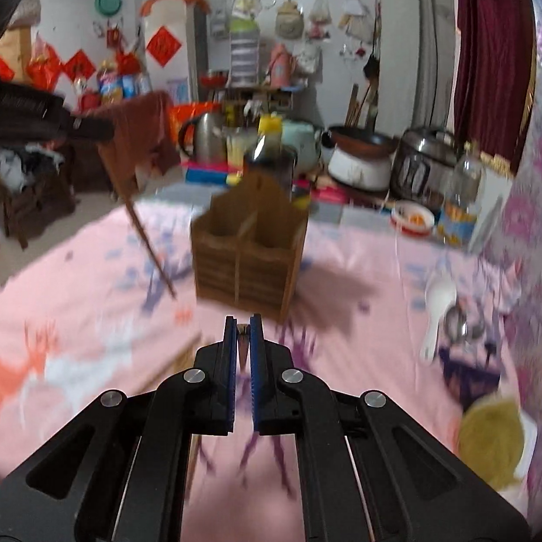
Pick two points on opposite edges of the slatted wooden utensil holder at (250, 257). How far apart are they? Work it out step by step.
Physical span ≈ 19.6 cm
Edge pixels: (228, 305), (267, 174)
Span in pixels = √((267 - 228)² + (305 - 174)²) = 137 px
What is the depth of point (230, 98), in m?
2.01
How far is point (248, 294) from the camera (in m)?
0.37
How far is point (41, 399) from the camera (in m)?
0.23
